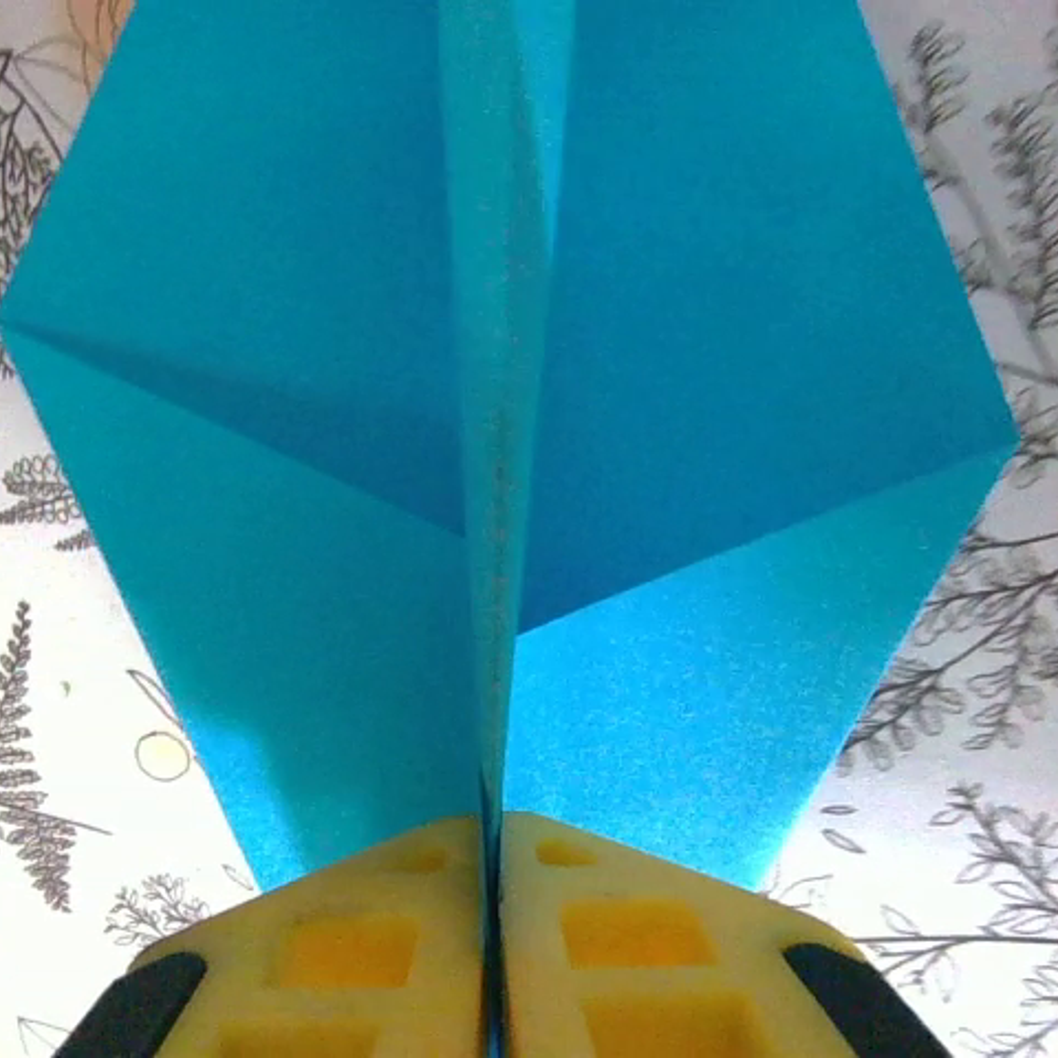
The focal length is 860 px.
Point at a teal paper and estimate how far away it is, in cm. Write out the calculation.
Position in the image: (505, 369)
Opposite edges: (54, 443), (1012, 443)
Size in pixels = 1012 - 54 = 958 px
True size ≈ 9.0 cm
Distance = focal length × true size / size in pixels = 860 × 9.0 / 958 = 8.1 cm
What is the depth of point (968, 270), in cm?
10.2
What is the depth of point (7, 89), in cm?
11.7
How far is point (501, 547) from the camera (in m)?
0.08
